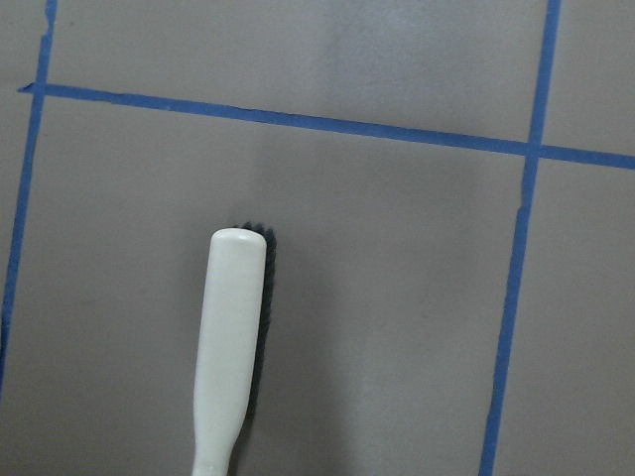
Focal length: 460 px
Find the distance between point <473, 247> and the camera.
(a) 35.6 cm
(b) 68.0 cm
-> a
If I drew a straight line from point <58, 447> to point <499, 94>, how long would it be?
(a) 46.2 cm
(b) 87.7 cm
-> a
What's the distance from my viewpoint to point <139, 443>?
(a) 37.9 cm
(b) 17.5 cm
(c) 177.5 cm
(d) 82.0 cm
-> a
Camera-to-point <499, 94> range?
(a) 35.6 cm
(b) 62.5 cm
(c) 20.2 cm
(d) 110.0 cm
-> a
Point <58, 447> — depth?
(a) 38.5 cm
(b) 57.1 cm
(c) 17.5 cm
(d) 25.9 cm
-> a
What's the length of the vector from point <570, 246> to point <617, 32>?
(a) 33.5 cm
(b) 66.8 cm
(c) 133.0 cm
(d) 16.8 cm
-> d
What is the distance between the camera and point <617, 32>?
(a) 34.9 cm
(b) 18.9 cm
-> a
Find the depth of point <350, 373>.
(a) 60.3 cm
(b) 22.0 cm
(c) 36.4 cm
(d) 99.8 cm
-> c
